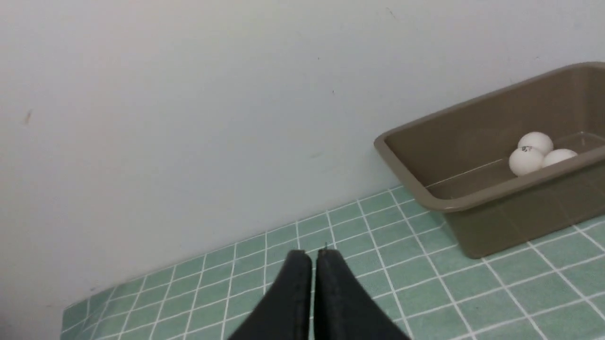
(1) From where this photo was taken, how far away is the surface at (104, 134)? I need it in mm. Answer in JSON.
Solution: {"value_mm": 545}
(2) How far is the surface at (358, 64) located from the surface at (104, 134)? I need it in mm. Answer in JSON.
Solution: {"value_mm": 334}
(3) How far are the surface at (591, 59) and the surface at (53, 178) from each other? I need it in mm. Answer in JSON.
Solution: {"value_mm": 733}
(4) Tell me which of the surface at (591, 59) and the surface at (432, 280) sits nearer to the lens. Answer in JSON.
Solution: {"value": "surface at (432, 280)"}
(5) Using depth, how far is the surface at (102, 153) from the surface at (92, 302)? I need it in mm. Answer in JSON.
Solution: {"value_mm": 230}
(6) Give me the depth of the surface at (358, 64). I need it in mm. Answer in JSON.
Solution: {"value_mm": 541}
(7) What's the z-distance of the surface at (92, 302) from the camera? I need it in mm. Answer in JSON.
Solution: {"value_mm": 624}
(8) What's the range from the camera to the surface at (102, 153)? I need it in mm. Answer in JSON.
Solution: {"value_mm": 555}
